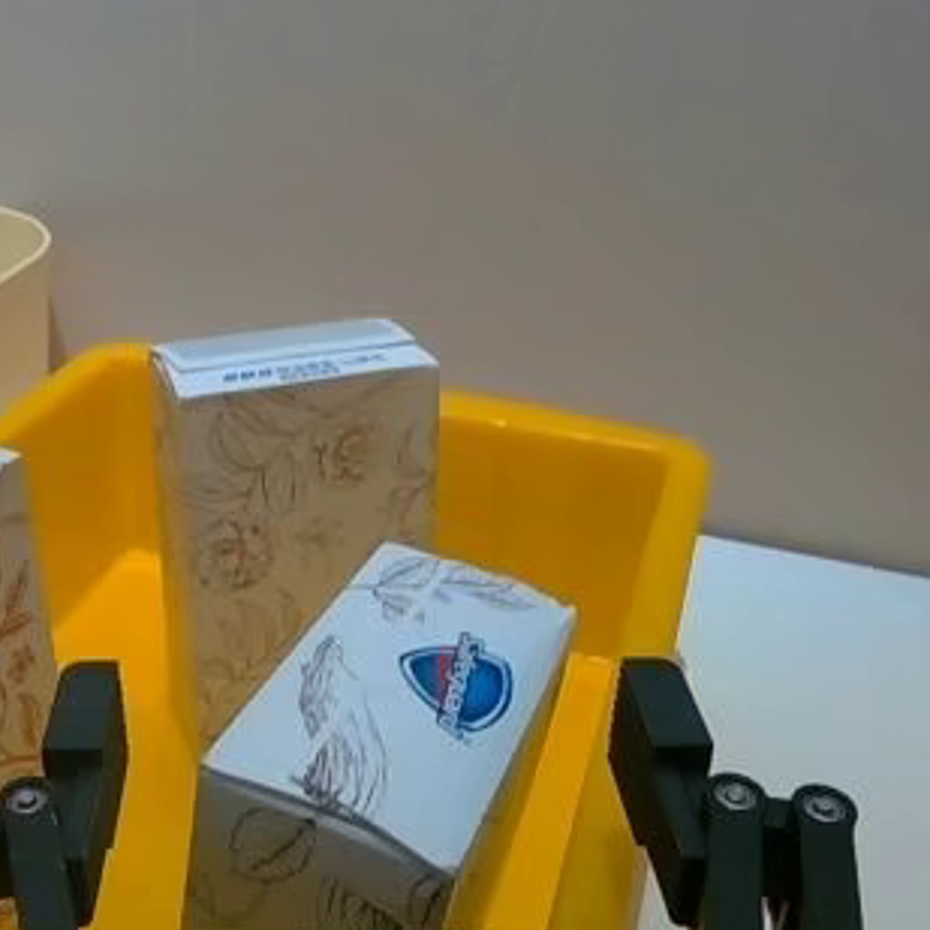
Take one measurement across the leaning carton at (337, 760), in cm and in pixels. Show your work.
Real span ≈ 3.5 cm
Opposite edges: (239, 713), (483, 830)
Span in pixels = sqrt((483 - 239)^2 + (830 - 713)^2) = 271 px
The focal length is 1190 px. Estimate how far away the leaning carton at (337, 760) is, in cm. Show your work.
Distance from the camera = focal length * real span / span in pixels = 1190 * 3.5 / 271 = 15.4 cm
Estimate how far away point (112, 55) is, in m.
0.405
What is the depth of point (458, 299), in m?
0.399
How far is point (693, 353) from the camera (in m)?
0.378
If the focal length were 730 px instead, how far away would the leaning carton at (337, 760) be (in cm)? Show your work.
Distance from the camera = focal length * real span / span in pixels = 730 * 3.5 / 271 = 9.4 cm
